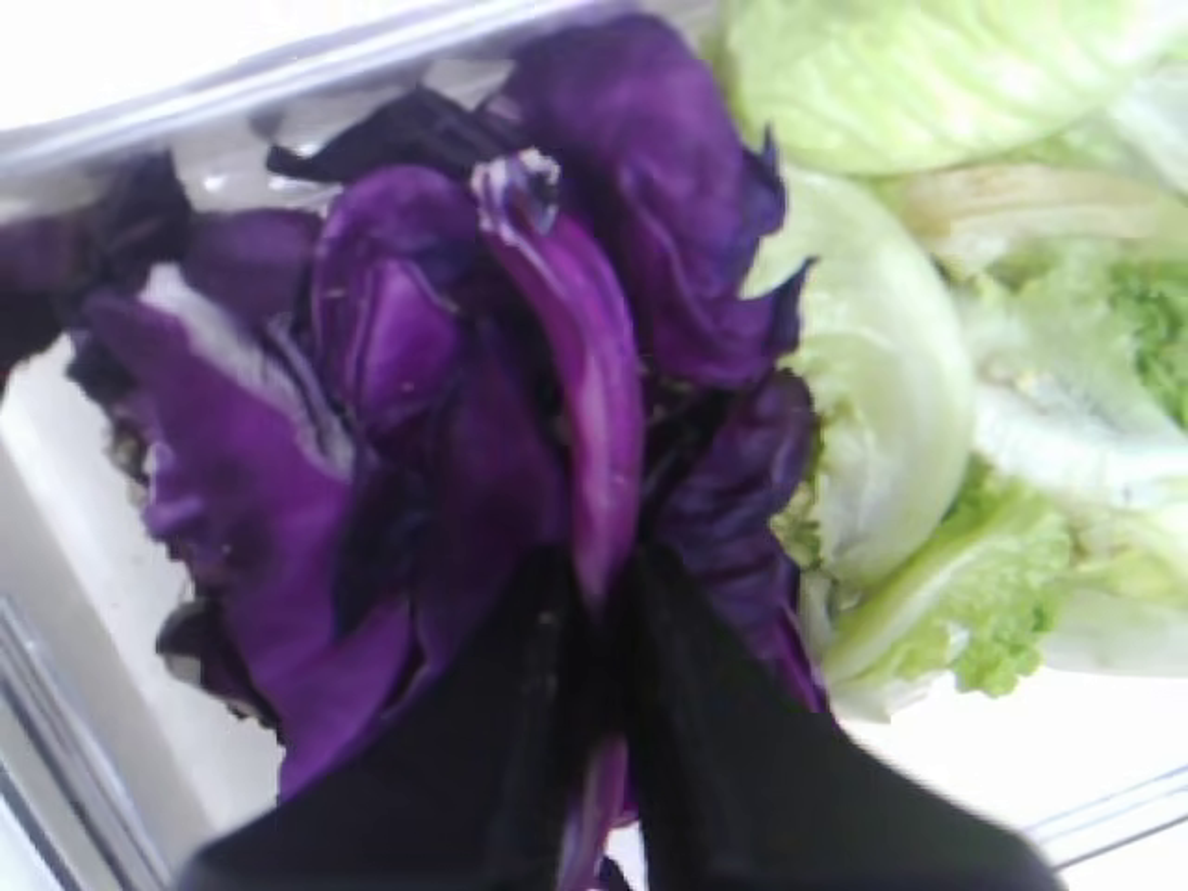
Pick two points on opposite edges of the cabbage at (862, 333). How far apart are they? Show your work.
Real size ~ 6.1 cm
Opposite edges: (845, 183), (889, 571)
Size in pixels = sqrt((889 - 845)**2 + (571 - 183)**2) = 390 px
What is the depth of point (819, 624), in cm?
15.2
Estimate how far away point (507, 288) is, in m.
0.12
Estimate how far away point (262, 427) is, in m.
0.11
